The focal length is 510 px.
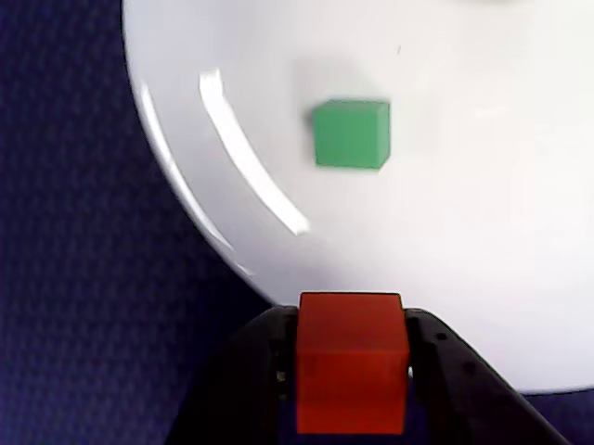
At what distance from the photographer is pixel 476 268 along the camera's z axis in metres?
0.185

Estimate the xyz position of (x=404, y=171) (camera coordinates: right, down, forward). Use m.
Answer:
(0.025, -0.017, 0.180)

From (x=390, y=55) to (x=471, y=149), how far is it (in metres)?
0.043

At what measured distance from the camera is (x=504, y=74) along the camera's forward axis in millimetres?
159

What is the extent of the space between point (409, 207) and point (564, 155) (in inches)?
2.41

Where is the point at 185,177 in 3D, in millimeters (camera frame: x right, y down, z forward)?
(-60, -17, 198)

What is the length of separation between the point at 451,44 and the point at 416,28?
13mm

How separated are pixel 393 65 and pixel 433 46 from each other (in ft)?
0.052

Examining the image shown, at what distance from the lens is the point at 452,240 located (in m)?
0.184

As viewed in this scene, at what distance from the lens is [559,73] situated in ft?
0.501

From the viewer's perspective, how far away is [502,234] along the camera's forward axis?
0.178 meters

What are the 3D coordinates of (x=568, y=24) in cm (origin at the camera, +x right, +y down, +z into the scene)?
(8.1, -6.7, 14.5)

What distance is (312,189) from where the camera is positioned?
19.3 cm

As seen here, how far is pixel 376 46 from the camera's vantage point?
0.168m

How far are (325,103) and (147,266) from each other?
0.094m

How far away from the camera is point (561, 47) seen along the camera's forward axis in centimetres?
14.9

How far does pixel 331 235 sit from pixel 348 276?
1.8 cm

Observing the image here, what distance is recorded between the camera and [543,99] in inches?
6.20
